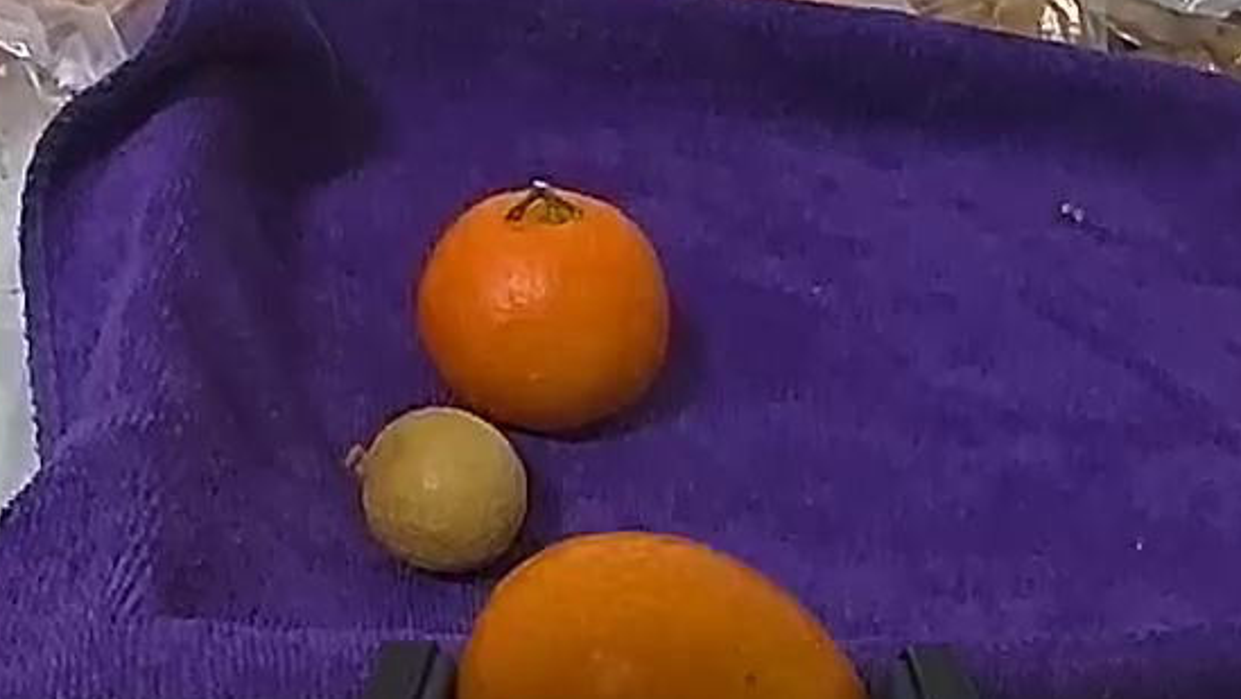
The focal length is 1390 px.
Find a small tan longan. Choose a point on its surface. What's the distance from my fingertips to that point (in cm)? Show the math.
Where the fingertips would meet: at (667, 689), depth ~ 13.1 cm
Small tan longan: at (437, 494), depth ~ 19.7 cm
Forward = object depth - fingertip depth = 19.7 - 13.1 = 6.6 cm
Right of the fingertips ~ -3.3 cm
Down from the fingertips ~ -1.1 cm
Distance = sqrt(forward**2 + right**2 + down**2) = sqrt(6.6**2 + (-3.3)**2 + (-1.1)**2) = 7.5 cm
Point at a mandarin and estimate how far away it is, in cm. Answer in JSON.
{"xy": [543, 306], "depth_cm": 22.1}
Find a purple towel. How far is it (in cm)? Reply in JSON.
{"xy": [918, 295], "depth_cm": 30.1}
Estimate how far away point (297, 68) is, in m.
0.27
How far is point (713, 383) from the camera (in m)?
0.26
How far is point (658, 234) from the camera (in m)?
0.30
